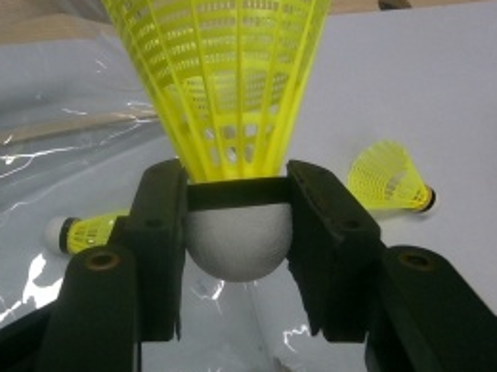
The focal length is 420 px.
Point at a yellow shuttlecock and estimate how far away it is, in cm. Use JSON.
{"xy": [387, 186], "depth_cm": 35.9}
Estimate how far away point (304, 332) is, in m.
0.322
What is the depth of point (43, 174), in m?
0.325
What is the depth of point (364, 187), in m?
0.376
